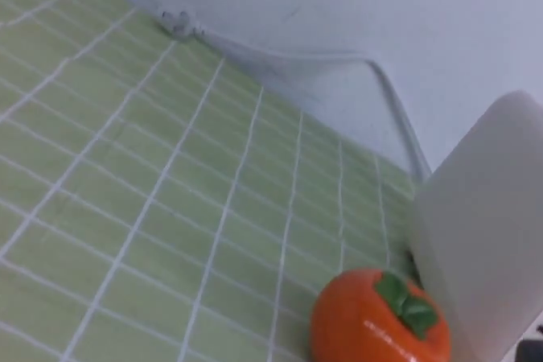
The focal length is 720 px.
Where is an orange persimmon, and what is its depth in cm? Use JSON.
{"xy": [380, 331], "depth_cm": 38.8}
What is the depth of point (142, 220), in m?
0.432
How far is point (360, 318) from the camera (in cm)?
39.0
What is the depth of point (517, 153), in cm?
52.7
